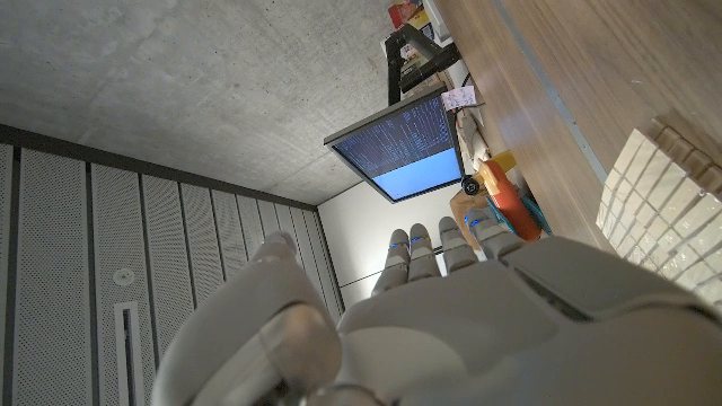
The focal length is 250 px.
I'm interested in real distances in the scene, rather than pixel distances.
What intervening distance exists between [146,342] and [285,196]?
4.716 ft

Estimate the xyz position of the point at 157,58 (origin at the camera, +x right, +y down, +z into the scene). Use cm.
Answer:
(-78.9, -55.8, 96.3)

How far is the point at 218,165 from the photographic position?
1.643 meters

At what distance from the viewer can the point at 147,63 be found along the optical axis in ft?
3.181

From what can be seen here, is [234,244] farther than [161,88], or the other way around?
[234,244]

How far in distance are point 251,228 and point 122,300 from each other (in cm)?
85.2

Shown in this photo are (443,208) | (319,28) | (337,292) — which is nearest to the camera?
(319,28)

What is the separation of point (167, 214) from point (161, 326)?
1.834 feet

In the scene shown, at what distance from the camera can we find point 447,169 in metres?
1.046

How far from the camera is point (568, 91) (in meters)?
0.261

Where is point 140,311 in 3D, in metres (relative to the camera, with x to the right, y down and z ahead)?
(-1.019, 0.407, 1.149)

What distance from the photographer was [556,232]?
18.81 inches

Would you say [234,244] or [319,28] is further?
[234,244]

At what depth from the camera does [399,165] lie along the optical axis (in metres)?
0.946

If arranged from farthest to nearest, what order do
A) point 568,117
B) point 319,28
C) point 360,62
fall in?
1. point 360,62
2. point 319,28
3. point 568,117

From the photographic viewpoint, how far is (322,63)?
4.017 ft

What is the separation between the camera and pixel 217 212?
1.697 meters

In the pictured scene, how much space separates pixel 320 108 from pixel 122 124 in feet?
3.120

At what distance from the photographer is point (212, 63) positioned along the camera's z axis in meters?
1.050

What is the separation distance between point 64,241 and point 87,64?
0.652 m

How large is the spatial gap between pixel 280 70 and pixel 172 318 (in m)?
1.242

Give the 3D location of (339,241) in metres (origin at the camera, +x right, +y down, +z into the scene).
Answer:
(-0.246, 0.256, 2.649)

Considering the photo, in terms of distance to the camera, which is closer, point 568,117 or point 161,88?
point 568,117
